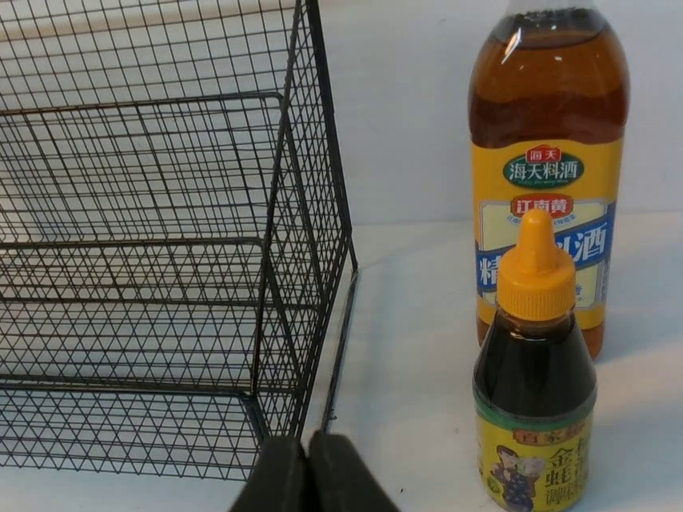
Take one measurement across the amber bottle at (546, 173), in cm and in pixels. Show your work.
Actual size ≈ 7.3 cm
Edge pixels: (471, 165), (618, 181)
Size in pixels = √((618 - 471)² + (181 - 165)²) = 148 px
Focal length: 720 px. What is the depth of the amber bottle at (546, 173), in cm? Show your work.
Distance = focal length · actual size / size in pixels = 720 · 7.3 / 148 = 35.5 cm
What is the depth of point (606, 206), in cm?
38.1
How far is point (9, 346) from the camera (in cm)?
59.5
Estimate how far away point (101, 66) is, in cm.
56.4
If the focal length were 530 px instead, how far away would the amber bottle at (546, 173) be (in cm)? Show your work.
Distance = focal length · actual size / size in pixels = 530 · 7.3 / 148 = 26.1 cm
